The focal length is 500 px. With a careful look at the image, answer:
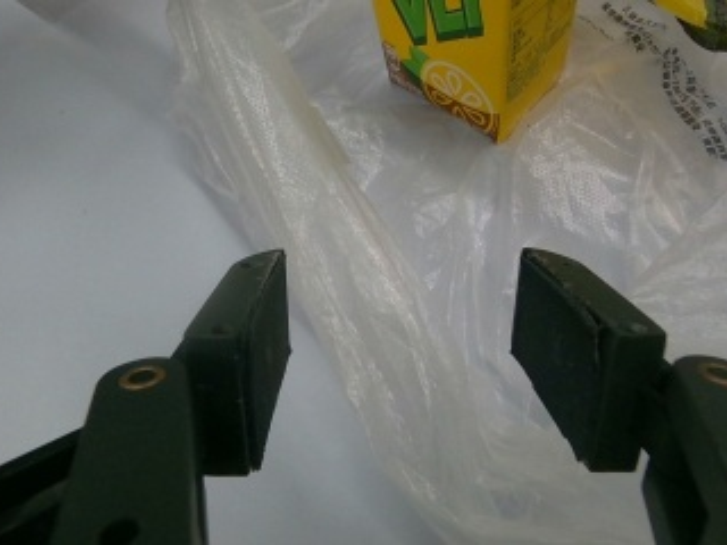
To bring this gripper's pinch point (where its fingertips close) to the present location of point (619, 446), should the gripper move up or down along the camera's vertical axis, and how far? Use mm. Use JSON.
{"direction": "down", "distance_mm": 20}

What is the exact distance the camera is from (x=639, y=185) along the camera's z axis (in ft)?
0.584

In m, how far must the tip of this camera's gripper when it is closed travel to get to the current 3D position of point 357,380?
0.070

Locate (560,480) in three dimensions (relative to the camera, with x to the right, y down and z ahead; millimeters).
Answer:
(58, 61, 144)

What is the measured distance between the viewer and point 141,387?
6.7cm

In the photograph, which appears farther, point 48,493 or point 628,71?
point 628,71

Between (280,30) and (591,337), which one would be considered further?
(280,30)

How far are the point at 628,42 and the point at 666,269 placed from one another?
0.340 feet

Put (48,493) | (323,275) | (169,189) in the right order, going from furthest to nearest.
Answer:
(169,189) > (323,275) > (48,493)

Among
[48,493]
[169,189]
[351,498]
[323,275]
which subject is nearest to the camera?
[48,493]

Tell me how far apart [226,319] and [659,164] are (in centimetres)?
17.3

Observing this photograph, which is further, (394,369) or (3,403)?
(3,403)

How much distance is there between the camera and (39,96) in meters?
0.282

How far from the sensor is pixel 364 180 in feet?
0.678

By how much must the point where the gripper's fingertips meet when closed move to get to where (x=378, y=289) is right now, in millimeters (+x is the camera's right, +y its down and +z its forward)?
(-6, 0, 70)

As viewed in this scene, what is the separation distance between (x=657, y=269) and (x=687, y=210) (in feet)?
0.086

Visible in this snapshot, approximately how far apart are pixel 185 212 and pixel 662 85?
206mm

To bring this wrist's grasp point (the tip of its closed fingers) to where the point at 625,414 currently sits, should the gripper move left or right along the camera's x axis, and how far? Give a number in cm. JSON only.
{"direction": "right", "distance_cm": 2.8}

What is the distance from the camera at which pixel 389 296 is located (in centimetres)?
18.1

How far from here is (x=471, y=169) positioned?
198 mm

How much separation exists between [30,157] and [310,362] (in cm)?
20.0

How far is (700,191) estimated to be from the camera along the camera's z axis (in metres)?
0.171

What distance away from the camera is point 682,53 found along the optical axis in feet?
0.630

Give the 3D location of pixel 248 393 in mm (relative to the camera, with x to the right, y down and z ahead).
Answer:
(-17, 18, 75)

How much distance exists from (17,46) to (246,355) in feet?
1.128

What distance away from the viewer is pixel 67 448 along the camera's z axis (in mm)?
66

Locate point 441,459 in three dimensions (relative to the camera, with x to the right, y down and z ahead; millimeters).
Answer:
(25, 59, 156)
